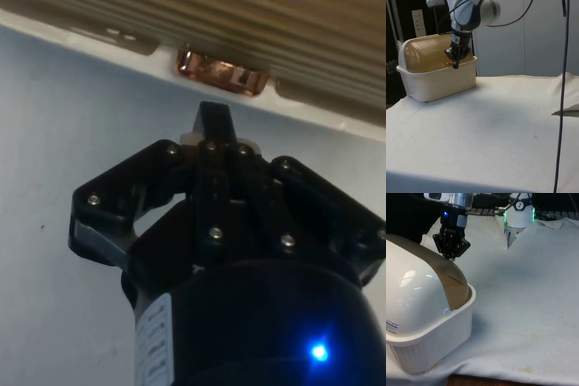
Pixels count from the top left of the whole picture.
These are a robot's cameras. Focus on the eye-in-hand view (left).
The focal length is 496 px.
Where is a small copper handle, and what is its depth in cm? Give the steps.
Pixel: (221, 73)
Opposite edges: (216, 88), (224, 61)
Span in the image = √((224 - 216)² + (88 - 61)²) = 28 px
Physical span ≈ 1.3 cm
Depth = focal length · physical span / span in the image = 496 · 1.3 / 28 = 23.0 cm
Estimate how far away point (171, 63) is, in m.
0.241
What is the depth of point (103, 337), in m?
0.444
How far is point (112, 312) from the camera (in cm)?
43.7
